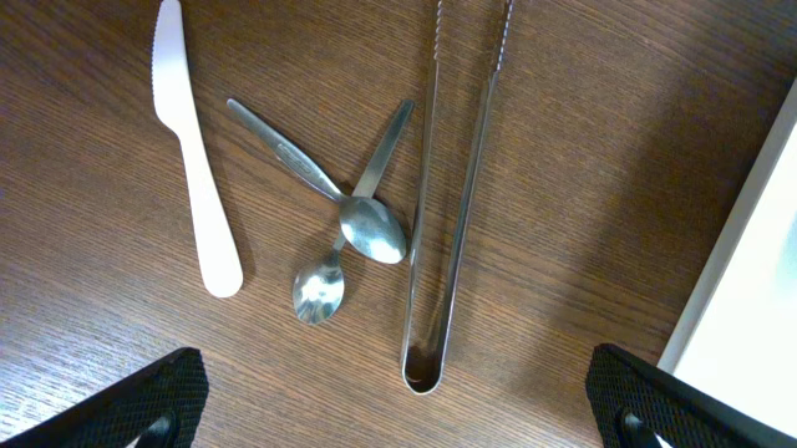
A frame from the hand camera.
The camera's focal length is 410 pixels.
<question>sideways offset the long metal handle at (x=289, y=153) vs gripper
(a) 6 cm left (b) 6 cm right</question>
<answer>a</answer>
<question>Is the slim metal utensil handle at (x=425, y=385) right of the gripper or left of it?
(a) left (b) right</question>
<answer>b</answer>
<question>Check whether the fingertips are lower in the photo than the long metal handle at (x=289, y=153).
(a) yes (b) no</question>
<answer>a</answer>
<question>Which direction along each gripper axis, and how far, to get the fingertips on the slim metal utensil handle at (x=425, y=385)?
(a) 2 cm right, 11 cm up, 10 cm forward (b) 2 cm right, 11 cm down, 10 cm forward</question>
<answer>b</answer>
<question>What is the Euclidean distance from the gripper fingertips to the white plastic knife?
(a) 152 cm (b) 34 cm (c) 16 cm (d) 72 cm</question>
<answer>c</answer>
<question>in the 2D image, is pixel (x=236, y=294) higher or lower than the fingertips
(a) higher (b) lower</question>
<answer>a</answer>
